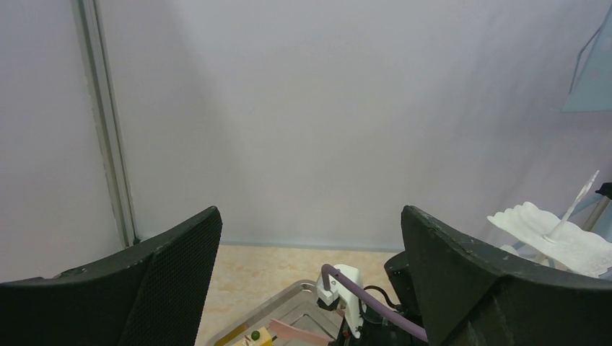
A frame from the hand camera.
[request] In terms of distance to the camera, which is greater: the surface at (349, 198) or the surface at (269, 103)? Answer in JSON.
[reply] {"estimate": "surface at (349, 198)"}
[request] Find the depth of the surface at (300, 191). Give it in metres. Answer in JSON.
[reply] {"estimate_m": 0.737}
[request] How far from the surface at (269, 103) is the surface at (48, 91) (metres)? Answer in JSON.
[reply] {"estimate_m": 0.357}
